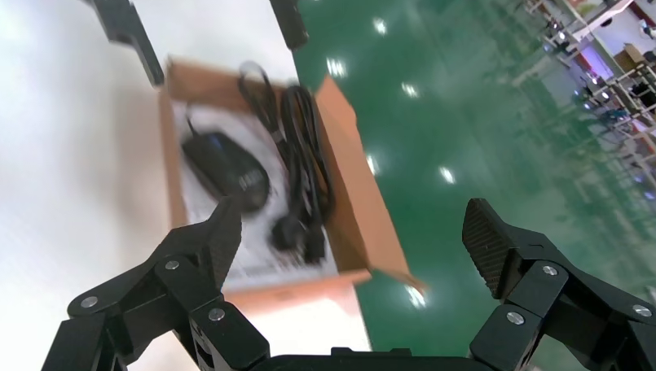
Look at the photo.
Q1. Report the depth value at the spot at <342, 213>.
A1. 39.2 cm

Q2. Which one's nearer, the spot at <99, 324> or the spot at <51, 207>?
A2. The spot at <99, 324>

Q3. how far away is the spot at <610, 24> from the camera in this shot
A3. 477.9 cm

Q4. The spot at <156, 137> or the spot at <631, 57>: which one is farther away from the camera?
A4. The spot at <631, 57>

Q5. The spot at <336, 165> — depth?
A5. 41.1 cm

